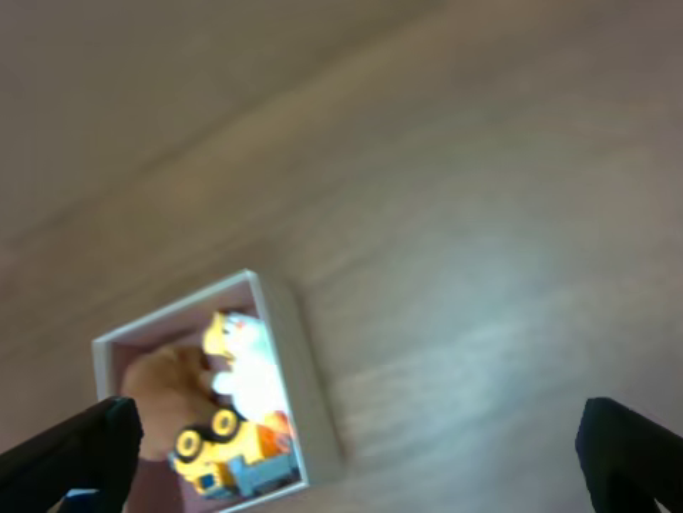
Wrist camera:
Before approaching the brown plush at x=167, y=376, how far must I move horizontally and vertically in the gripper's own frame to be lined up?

left 18.5 centimeters, down 22.9 centimeters

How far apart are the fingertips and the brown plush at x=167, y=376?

around 41.5 centimeters

